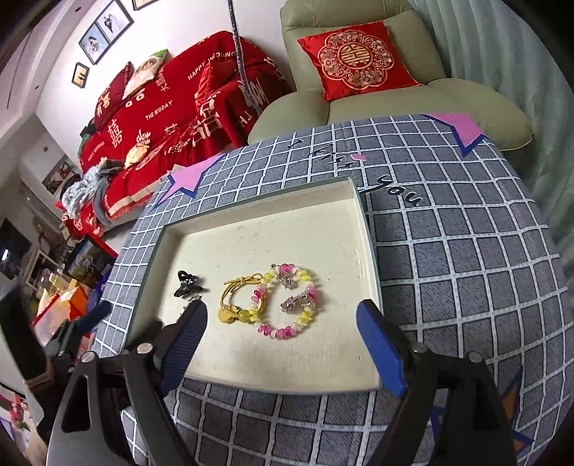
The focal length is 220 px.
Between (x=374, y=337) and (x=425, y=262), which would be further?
(x=425, y=262)

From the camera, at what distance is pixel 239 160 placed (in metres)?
0.419

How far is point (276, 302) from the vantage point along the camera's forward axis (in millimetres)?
212

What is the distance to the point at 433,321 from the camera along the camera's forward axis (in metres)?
0.146

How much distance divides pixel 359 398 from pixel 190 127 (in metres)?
1.364

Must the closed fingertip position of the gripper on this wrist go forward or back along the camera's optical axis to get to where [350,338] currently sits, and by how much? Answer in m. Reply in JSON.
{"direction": "forward", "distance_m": 0.039}

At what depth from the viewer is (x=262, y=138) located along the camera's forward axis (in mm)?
585

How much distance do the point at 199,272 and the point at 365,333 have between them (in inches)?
9.11

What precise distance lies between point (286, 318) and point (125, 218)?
6.030ft

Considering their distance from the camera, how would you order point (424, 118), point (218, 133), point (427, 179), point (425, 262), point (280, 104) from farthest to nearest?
1. point (218, 133)
2. point (280, 104)
3. point (424, 118)
4. point (427, 179)
5. point (425, 262)

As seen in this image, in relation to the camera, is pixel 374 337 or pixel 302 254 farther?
pixel 302 254

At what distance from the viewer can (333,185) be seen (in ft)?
0.786

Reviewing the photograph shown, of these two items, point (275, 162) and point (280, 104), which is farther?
point (280, 104)

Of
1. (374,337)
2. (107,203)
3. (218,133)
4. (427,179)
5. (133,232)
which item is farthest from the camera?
(107,203)

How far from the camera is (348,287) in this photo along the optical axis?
19.6 cm

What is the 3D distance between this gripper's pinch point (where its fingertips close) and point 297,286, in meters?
0.086

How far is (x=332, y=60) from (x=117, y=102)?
1729 mm

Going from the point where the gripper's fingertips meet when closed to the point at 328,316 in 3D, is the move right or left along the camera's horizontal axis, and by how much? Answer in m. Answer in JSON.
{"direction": "right", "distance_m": 0.041}

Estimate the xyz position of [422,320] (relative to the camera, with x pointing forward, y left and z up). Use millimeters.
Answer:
(152, -120, -64)

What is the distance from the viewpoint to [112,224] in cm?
156.7

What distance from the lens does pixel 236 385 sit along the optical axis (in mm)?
146

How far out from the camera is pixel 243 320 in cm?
20.5

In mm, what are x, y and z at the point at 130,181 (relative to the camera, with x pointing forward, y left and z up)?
(1159, 984, 419)

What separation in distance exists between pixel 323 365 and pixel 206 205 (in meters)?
0.311

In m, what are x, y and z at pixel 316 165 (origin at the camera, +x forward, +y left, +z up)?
(0.315, -0.053, 0.121)

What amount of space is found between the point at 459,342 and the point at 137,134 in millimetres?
2129

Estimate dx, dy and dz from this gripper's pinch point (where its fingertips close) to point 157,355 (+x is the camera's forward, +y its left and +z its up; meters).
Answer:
(-0.062, 0.048, -0.006)
